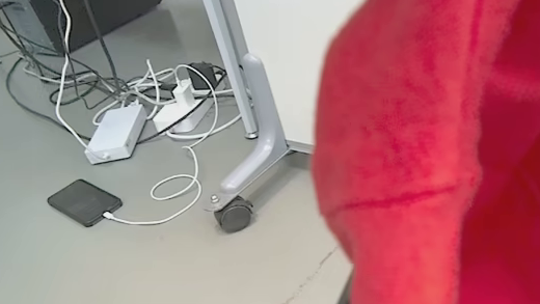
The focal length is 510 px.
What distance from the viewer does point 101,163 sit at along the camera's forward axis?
1261 mm

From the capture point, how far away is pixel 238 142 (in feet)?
3.900

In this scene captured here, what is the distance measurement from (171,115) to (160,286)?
0.564m

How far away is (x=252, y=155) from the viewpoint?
3.168ft

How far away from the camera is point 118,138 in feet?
4.237

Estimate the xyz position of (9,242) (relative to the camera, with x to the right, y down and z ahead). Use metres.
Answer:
(-0.489, 0.179, 1.087)

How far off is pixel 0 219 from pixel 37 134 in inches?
14.03

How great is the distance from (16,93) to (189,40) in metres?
0.543

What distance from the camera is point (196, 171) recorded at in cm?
109.0

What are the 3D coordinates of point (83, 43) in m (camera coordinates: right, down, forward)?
(-0.590, -0.344, 1.911)

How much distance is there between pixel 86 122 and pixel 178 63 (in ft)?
1.306

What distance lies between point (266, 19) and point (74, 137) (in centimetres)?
73.3

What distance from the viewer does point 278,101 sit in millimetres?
948

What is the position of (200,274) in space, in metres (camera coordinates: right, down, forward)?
(-0.113, 0.200, 0.857)

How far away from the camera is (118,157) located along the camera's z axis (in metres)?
1.257

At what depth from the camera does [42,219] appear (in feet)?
3.676

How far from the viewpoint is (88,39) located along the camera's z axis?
1.935 m
